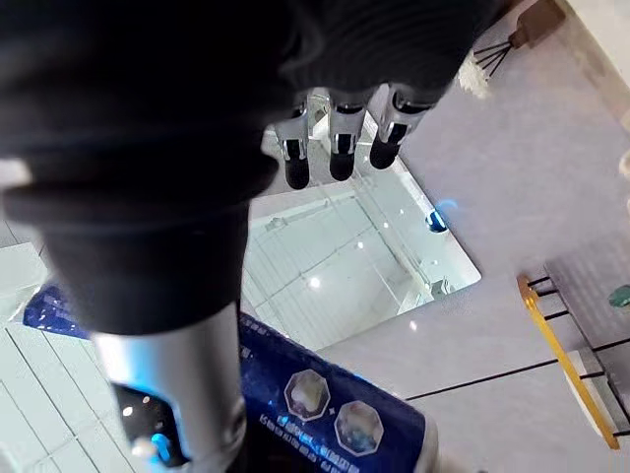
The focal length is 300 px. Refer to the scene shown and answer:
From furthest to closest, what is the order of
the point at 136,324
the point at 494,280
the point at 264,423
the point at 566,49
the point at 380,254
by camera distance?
1. the point at 380,254
2. the point at 494,280
3. the point at 566,49
4. the point at 264,423
5. the point at 136,324

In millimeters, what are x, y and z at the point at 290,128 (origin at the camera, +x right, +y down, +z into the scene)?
(-6, -50, 125)

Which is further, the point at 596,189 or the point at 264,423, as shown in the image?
the point at 596,189

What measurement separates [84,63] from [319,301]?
0.74 metres

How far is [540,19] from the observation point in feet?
1.18

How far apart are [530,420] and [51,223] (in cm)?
84.0

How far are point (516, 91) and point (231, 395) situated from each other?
1.912ft

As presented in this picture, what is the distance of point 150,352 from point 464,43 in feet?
0.34

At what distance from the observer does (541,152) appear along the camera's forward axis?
18.86 inches

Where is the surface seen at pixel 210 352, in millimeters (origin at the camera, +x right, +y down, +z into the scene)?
(-23, 26, 73)

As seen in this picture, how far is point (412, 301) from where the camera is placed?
65.2 cm

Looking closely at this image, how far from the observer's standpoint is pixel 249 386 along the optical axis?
0.12 m

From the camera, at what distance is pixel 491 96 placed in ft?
1.59

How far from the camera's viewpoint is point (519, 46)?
1.268 ft

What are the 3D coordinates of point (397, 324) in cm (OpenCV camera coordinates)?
(21.3, 18.0, 69.2)

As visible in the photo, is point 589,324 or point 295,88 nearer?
point 295,88

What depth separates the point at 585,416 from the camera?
1.847ft

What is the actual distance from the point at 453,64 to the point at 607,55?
0.45m

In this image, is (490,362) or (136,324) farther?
(490,362)

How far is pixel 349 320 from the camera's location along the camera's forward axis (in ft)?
2.44

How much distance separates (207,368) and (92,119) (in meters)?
0.06

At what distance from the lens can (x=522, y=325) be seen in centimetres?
56.4

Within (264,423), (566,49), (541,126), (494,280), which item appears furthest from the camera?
(494,280)
